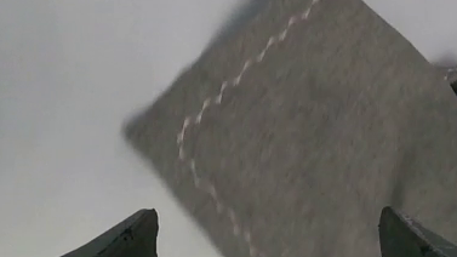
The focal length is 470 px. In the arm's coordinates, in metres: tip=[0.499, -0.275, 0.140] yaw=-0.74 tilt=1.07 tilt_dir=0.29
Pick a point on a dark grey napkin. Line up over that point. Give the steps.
Dark grey napkin: pixel (310, 123)
Going straight down, the gripper lands at: (100, 189)
Offset right in the image: about 0.153 m
Offset up in the image: about 0.038 m
Image right, in the arm's axes = (cos(yaw), sin(yaw)) = (cos(-0.74), sin(-0.74)) = (0.738, -0.674)
Image up, in the arm's axes = (-sin(yaw), cos(yaw)) = (0.674, 0.738)
Move = offset right * image right + offset up * image up = 0.153 * (0.738, -0.674) + 0.038 * (0.674, 0.738) = (0.139, -0.075) m
Goal = tip + move = (0.499, -0.275) + (0.139, -0.075) = (0.638, -0.350) m
Distance to move = sqrt(0.139^2 + (-0.075)^2) = 0.158 m
Lined up already (within 0.02 m)? 0.158 >= 0.02, so no
